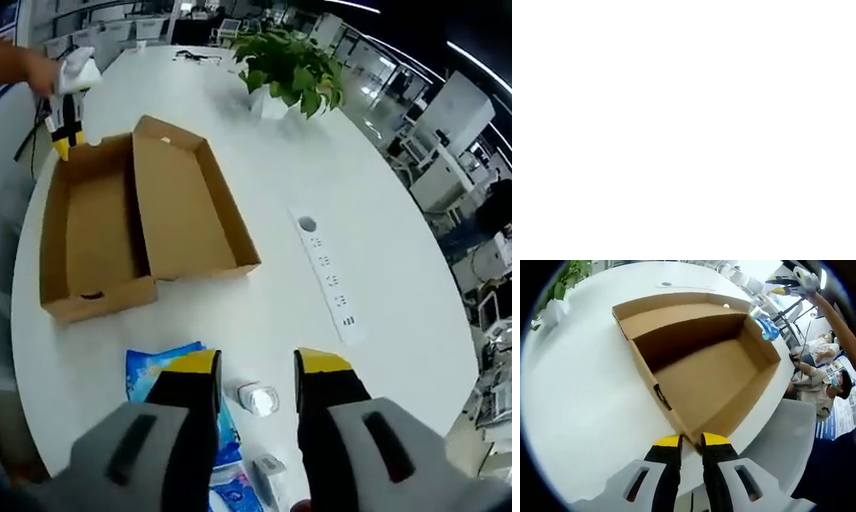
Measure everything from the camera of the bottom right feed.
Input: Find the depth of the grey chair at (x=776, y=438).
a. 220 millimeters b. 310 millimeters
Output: a.
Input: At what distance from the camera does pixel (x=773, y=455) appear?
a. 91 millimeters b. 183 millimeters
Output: b.
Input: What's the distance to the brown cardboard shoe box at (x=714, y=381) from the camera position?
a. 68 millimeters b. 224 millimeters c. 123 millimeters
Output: b.
